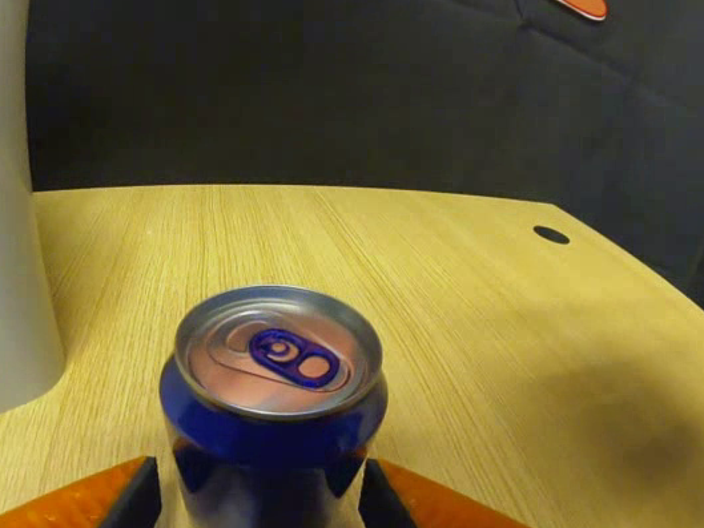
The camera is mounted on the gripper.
Operator: Depth reading at the wooden table at (580,381)?
[A] 56 centimeters
[B] 30 centimeters
Robot: [B] 30 centimeters
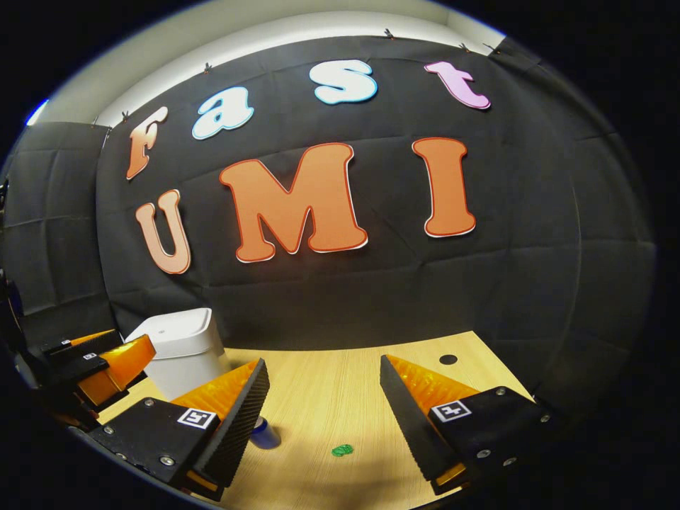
Operator: Depth reading at the spot at pixel (215,358)?
[A] 17 centimeters
[B] 8 centimeters
[C] 37 centimeters
Robot: [C] 37 centimeters
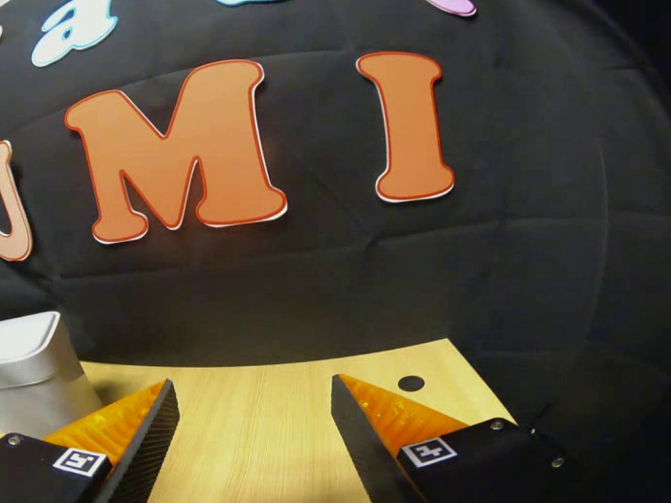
Operator: Depth reading at the bin at (23,371)?
[A] 41 centimeters
[B] 20 centimeters
[C] 10 centimeters
Robot: [B] 20 centimeters
